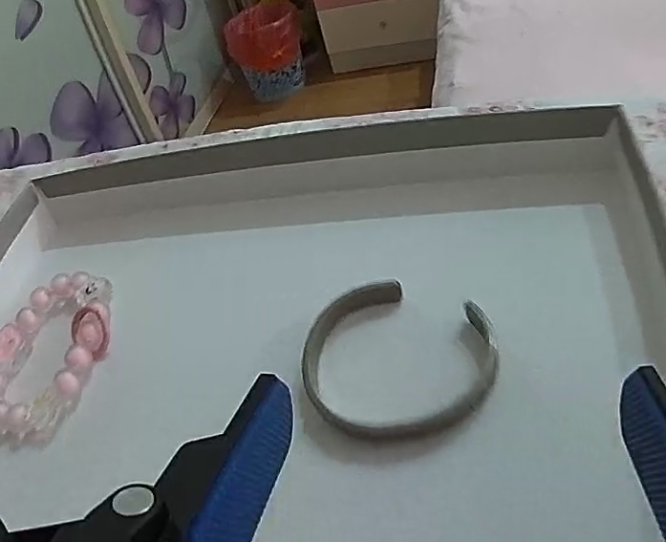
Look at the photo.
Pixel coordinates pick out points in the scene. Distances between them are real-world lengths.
The spot at pixel (284, 54) and the spot at pixel (168, 338) are 70.2 in apart.
The depth at the spot at pixel (359, 138) is 10.3 in.
The 3D distance between the spot at pixel (359, 138) and the spot at pixel (143, 321) comes to 5.1 in.
Measured point to point, the spot at pixel (243, 165) and the spot at pixel (634, 296) are 7.4 in apart.
The estimated depth of the spot at pixel (143, 321) from the camera is 10.1 in.
From the lens, the spot at pixel (431, 511) is about 6.5 in away.
